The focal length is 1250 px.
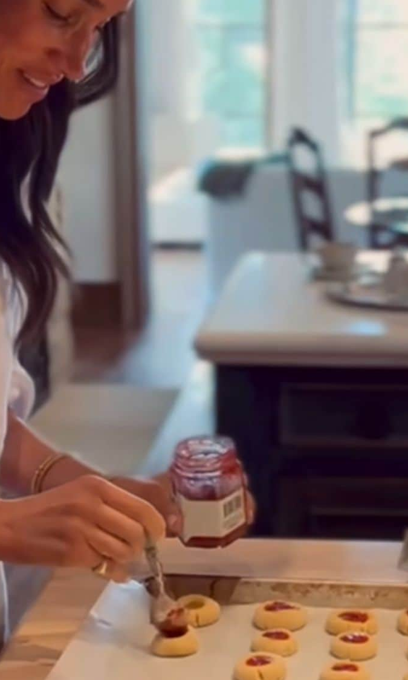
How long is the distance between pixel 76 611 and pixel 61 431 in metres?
2.10

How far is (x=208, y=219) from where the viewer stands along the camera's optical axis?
6.18m

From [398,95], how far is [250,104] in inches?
42.4

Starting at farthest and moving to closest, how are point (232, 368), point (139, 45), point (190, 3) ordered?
point (190, 3), point (139, 45), point (232, 368)

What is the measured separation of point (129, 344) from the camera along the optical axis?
5.54m

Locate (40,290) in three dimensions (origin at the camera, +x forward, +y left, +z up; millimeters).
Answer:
(1209, 159, 48)

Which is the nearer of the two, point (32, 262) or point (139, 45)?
point (32, 262)

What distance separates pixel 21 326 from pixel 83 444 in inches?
74.0

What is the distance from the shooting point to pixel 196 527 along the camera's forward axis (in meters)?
1.00

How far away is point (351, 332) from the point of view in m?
2.01

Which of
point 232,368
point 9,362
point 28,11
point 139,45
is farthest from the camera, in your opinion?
point 139,45

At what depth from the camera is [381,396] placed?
2.01 m

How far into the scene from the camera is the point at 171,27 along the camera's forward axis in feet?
29.1

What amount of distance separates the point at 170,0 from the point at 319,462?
7.32 metres

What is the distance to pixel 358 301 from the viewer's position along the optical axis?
7.32 ft

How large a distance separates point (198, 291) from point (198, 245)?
1.54 metres

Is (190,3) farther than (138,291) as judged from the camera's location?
Yes

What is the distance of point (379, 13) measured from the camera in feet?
29.3

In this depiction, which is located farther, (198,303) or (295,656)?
(198,303)

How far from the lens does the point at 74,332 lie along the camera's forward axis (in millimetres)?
5763

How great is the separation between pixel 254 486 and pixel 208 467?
106cm

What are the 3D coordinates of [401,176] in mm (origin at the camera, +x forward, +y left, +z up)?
(6157, -978, 811)

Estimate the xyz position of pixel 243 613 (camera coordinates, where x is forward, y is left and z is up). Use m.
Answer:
(1.04, -0.03, -0.23)
